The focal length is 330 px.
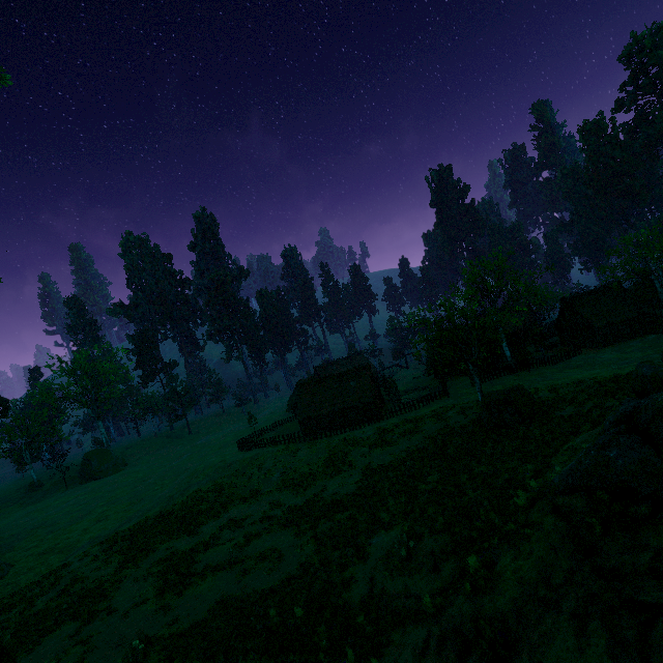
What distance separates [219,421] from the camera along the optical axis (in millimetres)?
77812

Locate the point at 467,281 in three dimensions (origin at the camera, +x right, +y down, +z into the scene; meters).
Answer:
(19.25, -7.10, 46.84)

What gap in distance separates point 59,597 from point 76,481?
4963 centimetres

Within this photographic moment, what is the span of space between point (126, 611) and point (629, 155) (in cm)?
10904

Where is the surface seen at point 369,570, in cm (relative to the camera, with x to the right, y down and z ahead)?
(128, 810, 1124)

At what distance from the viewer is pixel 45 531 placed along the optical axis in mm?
36750

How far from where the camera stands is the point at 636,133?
251 ft

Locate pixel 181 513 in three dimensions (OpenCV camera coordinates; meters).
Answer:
(-13.53, 16.43, 29.95)

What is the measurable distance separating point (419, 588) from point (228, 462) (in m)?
33.1

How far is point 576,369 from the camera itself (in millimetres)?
40125

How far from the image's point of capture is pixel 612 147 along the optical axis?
7581 centimetres

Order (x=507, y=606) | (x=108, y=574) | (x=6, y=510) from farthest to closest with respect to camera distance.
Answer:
(x=6, y=510), (x=108, y=574), (x=507, y=606)

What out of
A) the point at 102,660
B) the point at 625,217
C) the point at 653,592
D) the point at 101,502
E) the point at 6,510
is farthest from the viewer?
the point at 625,217

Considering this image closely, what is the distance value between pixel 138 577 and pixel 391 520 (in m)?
17.2

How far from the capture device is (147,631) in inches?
569

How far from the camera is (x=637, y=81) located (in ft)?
244

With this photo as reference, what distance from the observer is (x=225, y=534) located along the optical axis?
22.7 metres

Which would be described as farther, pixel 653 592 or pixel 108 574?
pixel 108 574

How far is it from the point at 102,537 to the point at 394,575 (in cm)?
3306

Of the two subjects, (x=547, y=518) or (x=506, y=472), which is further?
(x=506, y=472)

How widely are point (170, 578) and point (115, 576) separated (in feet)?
20.4

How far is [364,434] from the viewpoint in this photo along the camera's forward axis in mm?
36906

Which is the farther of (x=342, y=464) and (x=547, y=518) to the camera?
(x=342, y=464)
